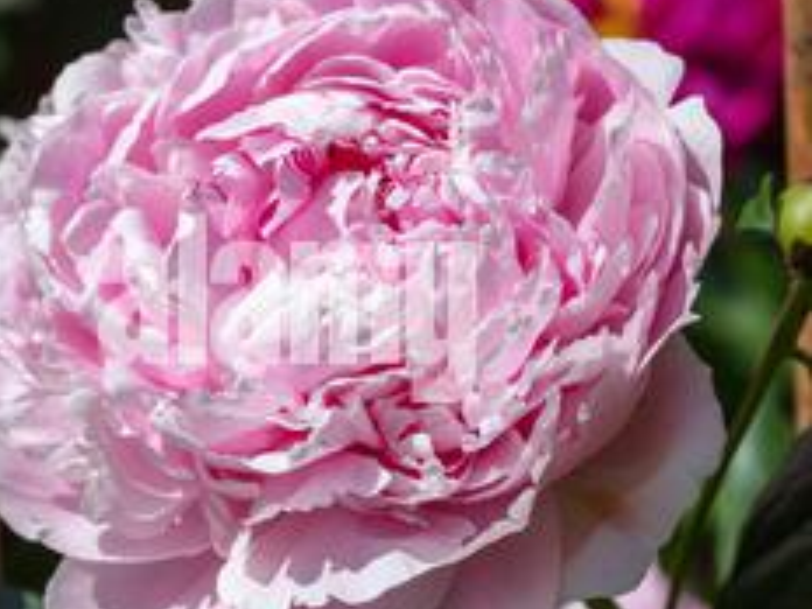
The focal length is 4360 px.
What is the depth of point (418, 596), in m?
0.790
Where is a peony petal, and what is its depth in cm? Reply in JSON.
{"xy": [642, 481], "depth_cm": 79.5}
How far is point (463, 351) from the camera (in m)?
0.783
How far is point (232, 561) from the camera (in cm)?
78.8
